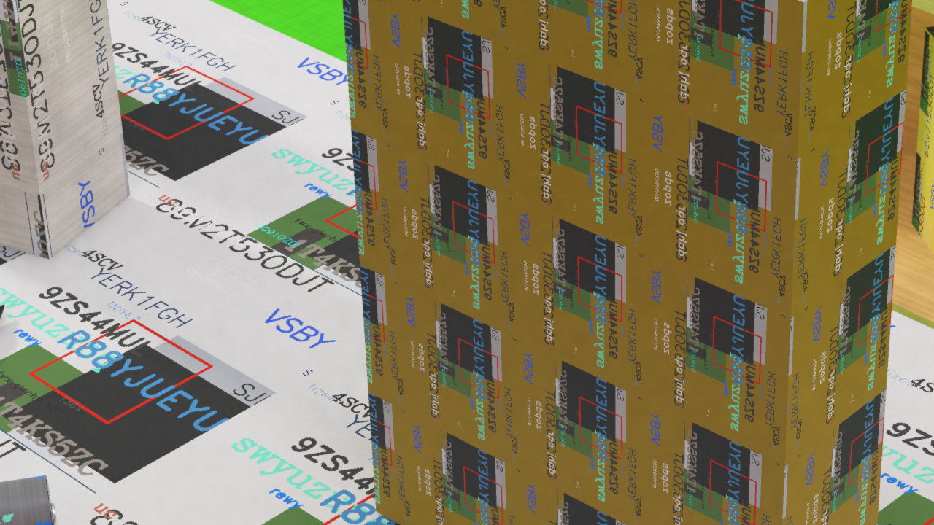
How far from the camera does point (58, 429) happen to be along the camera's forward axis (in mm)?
1038

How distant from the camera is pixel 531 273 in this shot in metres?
0.858

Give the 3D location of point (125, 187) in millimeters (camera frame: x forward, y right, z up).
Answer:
(1191, -161, 35)

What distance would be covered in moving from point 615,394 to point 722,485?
4.8 cm

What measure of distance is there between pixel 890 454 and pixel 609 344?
20.5 cm

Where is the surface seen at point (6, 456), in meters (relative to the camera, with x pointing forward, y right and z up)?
(1.023, -0.186, -0.078)

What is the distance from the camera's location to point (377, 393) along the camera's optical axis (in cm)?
94.9

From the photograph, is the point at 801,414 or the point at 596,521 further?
the point at 596,521

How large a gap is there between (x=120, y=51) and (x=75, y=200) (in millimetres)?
187

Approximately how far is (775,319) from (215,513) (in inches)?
11.41

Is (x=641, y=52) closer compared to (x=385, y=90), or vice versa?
(x=641, y=52)

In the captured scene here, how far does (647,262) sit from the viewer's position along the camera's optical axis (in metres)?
0.816

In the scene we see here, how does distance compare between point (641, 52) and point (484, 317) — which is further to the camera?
point (484, 317)

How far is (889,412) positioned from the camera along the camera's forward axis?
102.9 centimetres

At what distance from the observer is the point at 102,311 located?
1.113 meters

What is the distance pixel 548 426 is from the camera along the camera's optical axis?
0.887 metres

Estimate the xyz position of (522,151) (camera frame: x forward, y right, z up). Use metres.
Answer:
(0.835, 0.018, 0.037)

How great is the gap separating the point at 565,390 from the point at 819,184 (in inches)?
5.70

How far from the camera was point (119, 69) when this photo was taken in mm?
1308

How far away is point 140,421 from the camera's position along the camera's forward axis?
3.414ft

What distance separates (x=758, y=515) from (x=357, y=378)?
274 mm
